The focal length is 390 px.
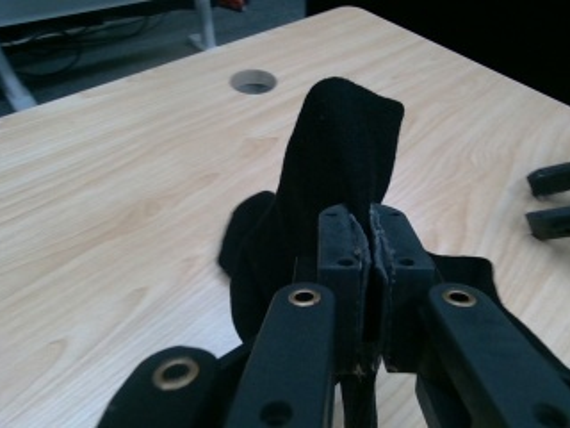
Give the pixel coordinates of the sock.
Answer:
[344, 134]

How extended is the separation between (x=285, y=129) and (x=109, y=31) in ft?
5.872

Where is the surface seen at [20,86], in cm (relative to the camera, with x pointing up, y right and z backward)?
(41.9, -86.4, -135.2)

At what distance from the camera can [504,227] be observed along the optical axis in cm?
28.9

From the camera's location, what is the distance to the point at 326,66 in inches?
17.42

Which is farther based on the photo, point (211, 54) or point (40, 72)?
point (40, 72)

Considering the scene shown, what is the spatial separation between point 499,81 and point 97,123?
0.436m

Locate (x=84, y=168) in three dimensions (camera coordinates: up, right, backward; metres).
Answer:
(0.036, -0.159, -0.325)

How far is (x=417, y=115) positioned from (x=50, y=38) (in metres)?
1.833

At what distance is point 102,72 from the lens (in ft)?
5.141

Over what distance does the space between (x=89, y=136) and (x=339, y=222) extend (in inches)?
12.41

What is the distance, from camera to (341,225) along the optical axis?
99 millimetres

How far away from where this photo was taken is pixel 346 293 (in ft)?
0.264

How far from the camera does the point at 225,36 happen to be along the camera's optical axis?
178.2 centimetres

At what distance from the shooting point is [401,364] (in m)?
0.082

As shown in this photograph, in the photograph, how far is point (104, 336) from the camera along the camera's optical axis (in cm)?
23.3

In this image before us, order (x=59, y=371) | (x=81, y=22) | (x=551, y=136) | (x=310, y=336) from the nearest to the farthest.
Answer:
(x=310, y=336), (x=59, y=371), (x=551, y=136), (x=81, y=22)

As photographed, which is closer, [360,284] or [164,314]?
[360,284]
